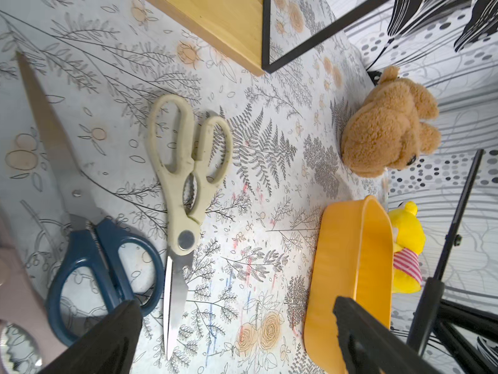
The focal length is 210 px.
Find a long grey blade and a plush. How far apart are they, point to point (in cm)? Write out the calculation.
Long grey blade: pixel (72, 183), depth ≈ 13.0 cm
Plush: pixel (386, 136), depth ≈ 33.8 cm
Difference across the image ≈ 35.4 cm
Depth difference = 33.8 − 13.0 = 20.8 cm
Total distance = √(difference across the image² + depth difference²) = √(35.4² + 20.8²) = 41.1 cm
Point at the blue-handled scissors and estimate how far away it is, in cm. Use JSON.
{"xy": [83, 255], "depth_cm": 12.4}
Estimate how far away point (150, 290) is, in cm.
16.2
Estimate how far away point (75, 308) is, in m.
0.131
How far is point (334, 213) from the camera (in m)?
0.323
